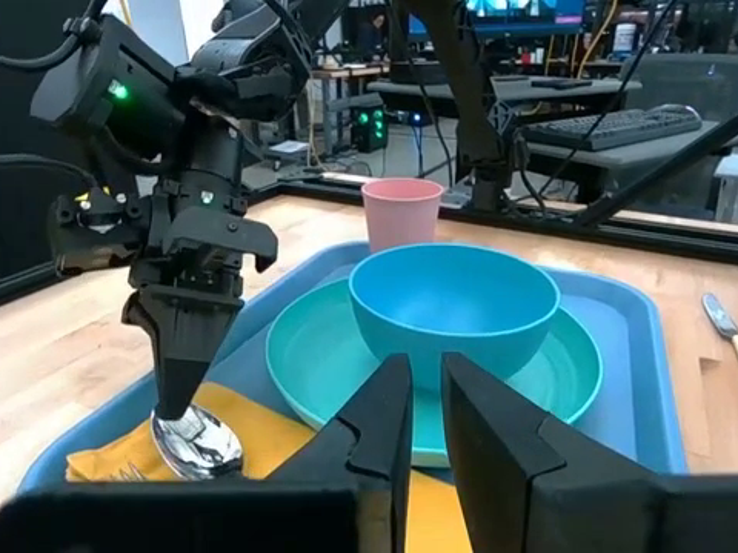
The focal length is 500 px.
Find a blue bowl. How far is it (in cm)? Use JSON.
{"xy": [460, 298], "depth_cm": 42.6}
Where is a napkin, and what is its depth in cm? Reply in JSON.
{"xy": [272, 437], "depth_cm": 32.9}
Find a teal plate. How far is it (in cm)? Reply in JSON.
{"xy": [320, 360], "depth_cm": 41.2}
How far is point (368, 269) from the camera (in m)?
0.41
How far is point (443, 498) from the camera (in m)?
0.28
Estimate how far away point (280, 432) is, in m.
0.33
